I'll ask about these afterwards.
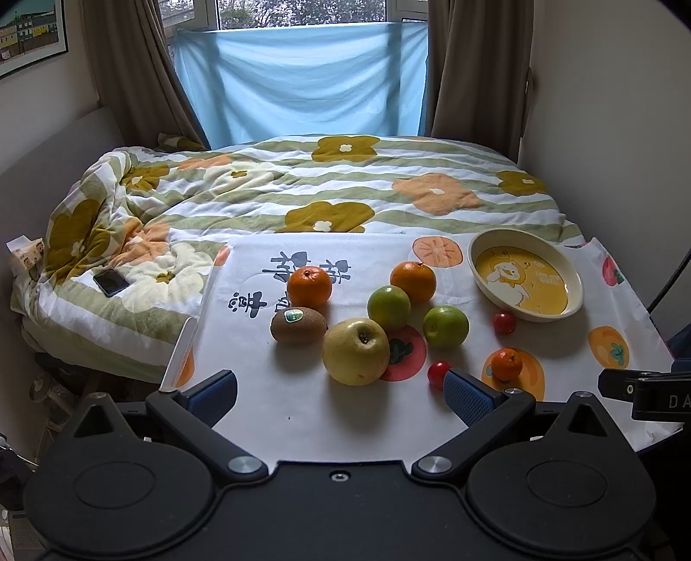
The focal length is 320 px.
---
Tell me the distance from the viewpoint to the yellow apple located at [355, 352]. 31.1 cm
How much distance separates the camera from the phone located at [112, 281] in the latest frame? 74.9 cm
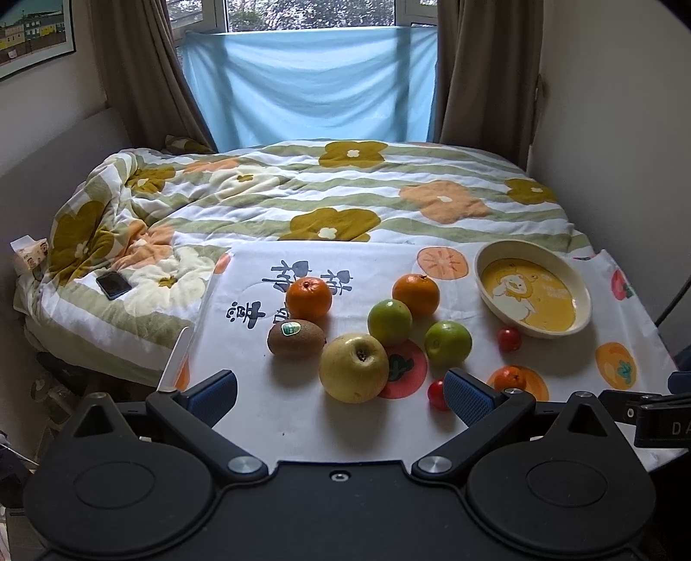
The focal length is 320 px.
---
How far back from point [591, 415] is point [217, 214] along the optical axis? 91.2 cm
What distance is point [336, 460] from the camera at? 28.7 cm
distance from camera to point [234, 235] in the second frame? 90.3 cm
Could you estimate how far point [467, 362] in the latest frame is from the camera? 35.8 cm
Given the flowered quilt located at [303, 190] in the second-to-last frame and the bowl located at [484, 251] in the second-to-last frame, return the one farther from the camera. the flowered quilt
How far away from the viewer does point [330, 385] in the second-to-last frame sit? 34.6 cm
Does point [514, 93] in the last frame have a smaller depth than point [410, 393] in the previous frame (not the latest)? no
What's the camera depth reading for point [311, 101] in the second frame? 143.8 cm
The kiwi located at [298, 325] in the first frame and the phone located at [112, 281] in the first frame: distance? 72.2 cm
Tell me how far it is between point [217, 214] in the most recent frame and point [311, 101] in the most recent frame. 90.5 cm
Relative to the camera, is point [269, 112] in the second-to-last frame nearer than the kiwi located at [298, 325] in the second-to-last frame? no
